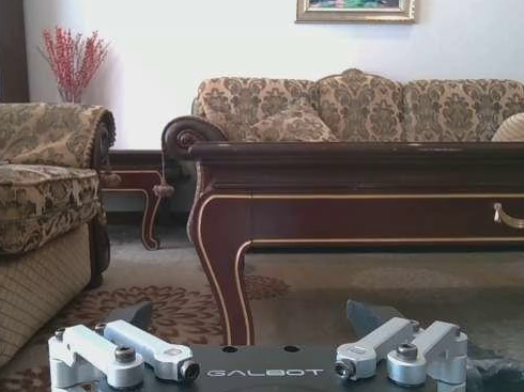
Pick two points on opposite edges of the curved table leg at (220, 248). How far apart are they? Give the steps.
Real span ≈ 27.5 cm
Edge pixels: (219, 195), (223, 326)
Span in pixels = √((223 − 219)² + (326 − 195)²) = 131 px
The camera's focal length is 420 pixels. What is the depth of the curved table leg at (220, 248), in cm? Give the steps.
Depth = focal length × real span / span in pixels = 420 × 27.5 / 131 = 88.2 cm
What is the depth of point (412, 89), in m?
2.59
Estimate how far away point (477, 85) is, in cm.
255.2
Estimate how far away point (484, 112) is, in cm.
252.5
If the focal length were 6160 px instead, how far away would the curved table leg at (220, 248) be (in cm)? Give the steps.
Depth = focal length × real span / span in pixels = 6160 × 27.5 / 131 = 1293.1 cm
